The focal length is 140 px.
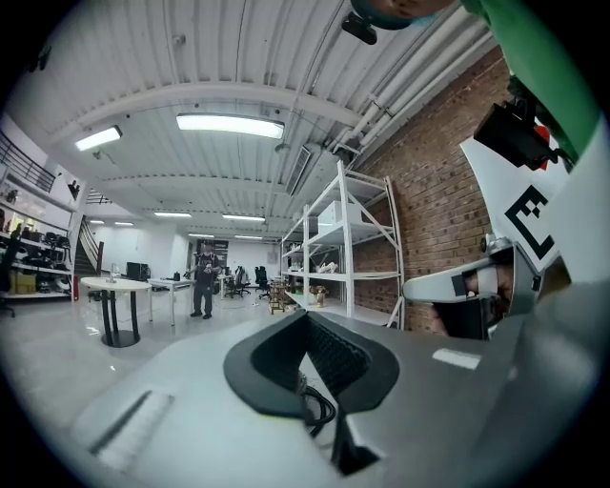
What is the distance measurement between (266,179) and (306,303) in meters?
2.584

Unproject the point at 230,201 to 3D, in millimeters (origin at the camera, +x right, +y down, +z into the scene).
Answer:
(-2101, -1129, 3781)

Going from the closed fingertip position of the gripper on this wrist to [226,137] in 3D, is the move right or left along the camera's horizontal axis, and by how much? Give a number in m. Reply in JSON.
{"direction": "left", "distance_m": 1.169}

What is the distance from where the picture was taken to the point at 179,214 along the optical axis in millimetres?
3306

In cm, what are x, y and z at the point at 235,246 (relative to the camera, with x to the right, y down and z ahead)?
(-267.7, 22.1, 537.4)

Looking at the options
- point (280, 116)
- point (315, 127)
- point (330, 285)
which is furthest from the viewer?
point (330, 285)

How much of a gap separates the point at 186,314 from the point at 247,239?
3599 mm

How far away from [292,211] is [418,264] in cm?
407.0

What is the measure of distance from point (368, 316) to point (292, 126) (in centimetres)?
248.9

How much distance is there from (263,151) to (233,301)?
14.482 feet

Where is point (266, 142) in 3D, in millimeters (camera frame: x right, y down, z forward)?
(-576, -1535, 1941)

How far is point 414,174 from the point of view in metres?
1.102

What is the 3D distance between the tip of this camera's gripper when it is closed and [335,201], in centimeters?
131.8

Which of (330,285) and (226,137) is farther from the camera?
(330,285)

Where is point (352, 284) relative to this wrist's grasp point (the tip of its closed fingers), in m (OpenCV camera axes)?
(0.331, 0.251, 0.834)

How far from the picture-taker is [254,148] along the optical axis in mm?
2034

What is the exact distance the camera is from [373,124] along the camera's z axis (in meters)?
1.325

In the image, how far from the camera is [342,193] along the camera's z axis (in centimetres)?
110.2

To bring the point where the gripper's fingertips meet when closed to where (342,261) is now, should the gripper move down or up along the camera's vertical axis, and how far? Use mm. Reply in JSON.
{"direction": "down", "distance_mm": 261}

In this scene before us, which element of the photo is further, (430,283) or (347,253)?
(347,253)

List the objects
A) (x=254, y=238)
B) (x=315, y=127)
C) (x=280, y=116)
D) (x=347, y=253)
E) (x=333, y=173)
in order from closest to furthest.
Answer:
(x=347, y=253), (x=280, y=116), (x=315, y=127), (x=333, y=173), (x=254, y=238)

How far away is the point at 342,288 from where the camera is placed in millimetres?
2015

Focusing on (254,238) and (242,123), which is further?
(254,238)

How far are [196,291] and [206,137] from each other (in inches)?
113.02

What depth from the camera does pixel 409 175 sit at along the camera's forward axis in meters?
1.155

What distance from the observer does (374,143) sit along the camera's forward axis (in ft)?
4.890

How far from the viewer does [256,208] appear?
14.248ft
